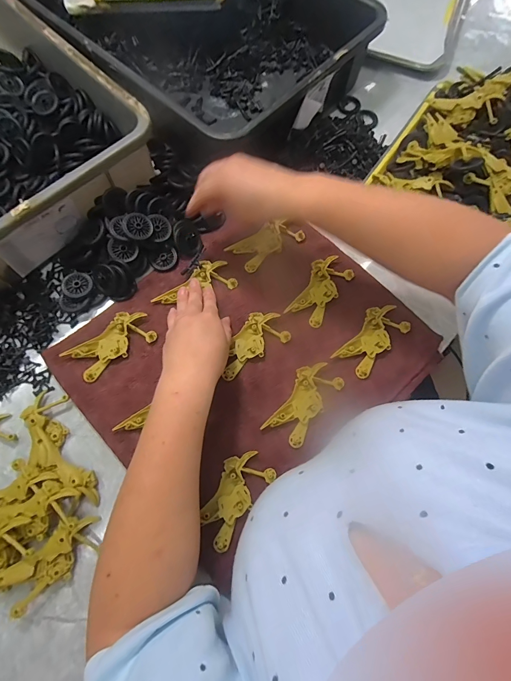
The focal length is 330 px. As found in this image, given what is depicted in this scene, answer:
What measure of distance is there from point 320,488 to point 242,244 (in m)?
0.32

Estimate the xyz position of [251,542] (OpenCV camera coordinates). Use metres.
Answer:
(-0.004, 0.172, 0.280)

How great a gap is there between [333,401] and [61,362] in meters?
0.33

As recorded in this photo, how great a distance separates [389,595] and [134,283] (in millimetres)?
407

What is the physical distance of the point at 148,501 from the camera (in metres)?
0.27

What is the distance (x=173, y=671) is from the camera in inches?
8.50

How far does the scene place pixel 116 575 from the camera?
0.26 metres

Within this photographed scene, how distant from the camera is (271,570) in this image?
24.2 centimetres

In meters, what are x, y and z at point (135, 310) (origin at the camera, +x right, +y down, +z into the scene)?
(-0.155, -0.039, 0.427)

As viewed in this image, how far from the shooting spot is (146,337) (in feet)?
1.35

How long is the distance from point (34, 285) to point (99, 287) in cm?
9.1

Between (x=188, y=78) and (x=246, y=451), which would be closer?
(x=246, y=451)

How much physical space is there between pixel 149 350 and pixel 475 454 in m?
0.34

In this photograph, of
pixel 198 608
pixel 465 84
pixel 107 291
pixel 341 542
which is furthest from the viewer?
pixel 465 84

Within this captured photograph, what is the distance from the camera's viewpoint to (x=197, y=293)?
420mm

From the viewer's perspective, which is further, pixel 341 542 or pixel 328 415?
pixel 328 415

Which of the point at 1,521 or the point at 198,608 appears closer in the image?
the point at 198,608

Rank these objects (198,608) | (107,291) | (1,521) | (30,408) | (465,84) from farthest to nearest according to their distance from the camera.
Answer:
(465,84)
(107,291)
(30,408)
(1,521)
(198,608)

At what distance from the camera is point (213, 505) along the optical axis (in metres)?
0.35

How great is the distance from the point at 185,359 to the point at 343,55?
1.549 feet

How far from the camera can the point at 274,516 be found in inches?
11.01

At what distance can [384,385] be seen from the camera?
40.6 cm

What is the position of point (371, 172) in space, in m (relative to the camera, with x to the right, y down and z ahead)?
(0.172, -0.249, 0.490)
